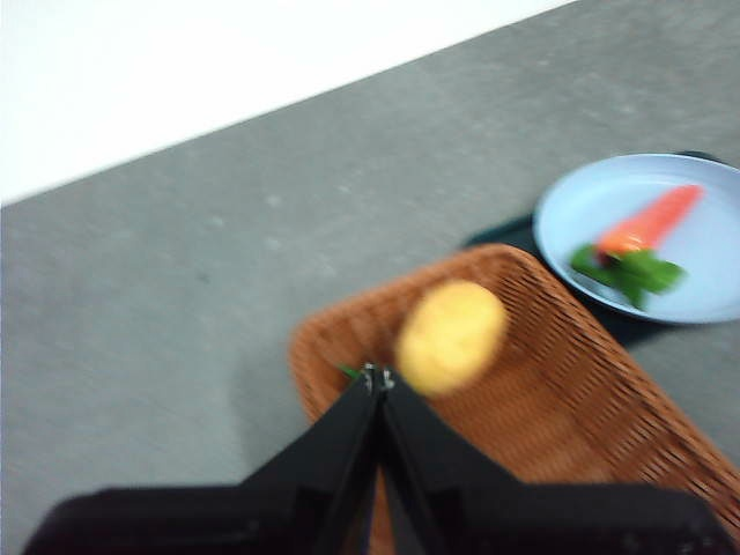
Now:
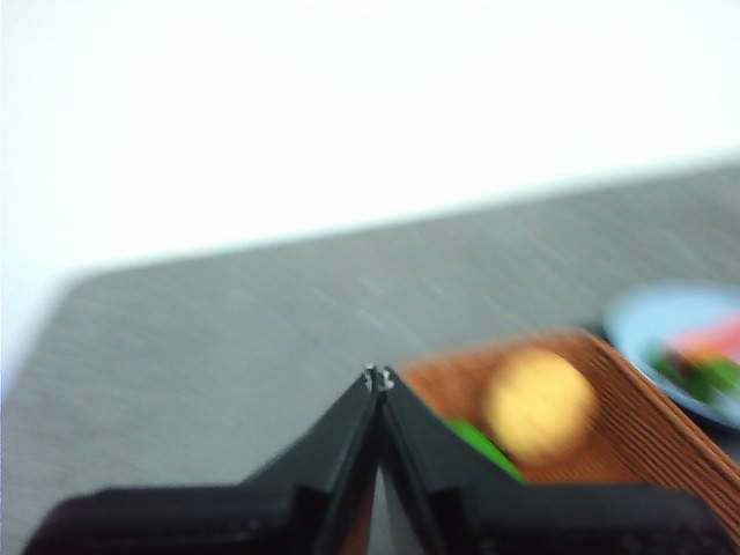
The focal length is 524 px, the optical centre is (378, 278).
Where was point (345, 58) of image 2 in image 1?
out of view
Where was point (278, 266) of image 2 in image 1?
[160, 186]
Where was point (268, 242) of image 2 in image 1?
[145, 153]
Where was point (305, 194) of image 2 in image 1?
[174, 87]
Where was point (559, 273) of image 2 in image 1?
[482, 149]
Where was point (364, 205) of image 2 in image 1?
[251, 87]
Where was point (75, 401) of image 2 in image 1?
out of view
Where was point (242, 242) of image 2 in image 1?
[113, 158]
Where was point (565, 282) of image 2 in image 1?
[490, 161]
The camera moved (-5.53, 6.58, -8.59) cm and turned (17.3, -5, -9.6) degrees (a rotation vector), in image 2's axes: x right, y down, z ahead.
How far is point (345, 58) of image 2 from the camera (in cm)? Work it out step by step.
Match in image 1: out of view, so can't triangulate
Depth by eye ≈ 72.6 cm
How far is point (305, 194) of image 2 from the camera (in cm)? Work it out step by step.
Match in image 1: (174, 87)
Lens distortion: small
Without the rotation = (174, 87) rotated by (-17.3, 5, 9.6) degrees = (255, 231)
Shift in x = 255 - 305 = -50 px
Pixels from centre = 255 - 378 = -123 px
Depth = (focal length * move right - pixels from centre * move ahead) / shift = (524 * (-5.53) - (-123) * (-8.59)) / (-50) = (-2897.72 - 1056.57) / (-50) = -3954.29 / (-50) = 79.1 cm
